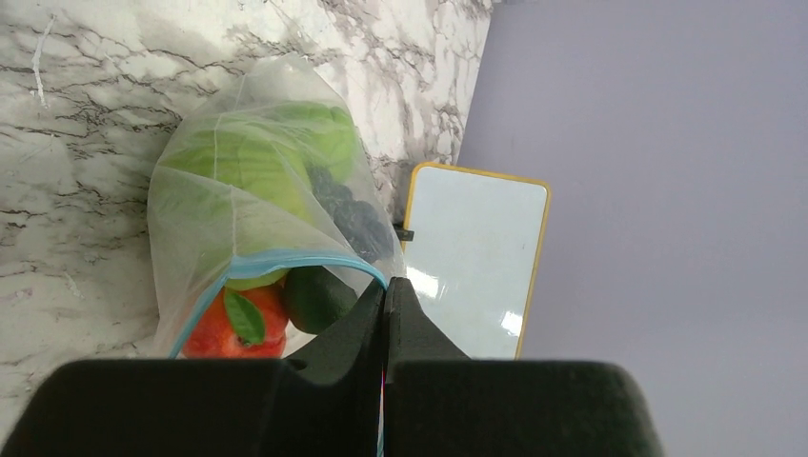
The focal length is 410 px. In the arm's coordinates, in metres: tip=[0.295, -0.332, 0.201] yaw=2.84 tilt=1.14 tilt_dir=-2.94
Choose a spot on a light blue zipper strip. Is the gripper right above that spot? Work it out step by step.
Light blue zipper strip: pixel (253, 266)
Going straight down, the gripper lands at: (257, 249)
Gap right in the image ≈ -0.011 m
Gap up in the image ≈ 0.000 m
Image right, in the arm's axes = (cos(yaw), sin(yaw)) = (cos(2.84), sin(2.84)) = (-0.955, 0.297)
Image up, in the arm's axes = (-sin(yaw), cos(yaw)) = (-0.297, -0.955)
Move = gap right × image right + gap up × image up = -0.011 × (-0.955, 0.297) + 0.000 × (-0.297, -0.955) = (0.011, -0.003) m
New position = tip + move = (0.295, -0.332) + (0.011, -0.003) = (0.306, -0.335) m
Length of the move = √(0.011² + (-0.003)²) = 0.011 m
Lined up (within 0.02 m)? 0.011 < 0.02, so yes
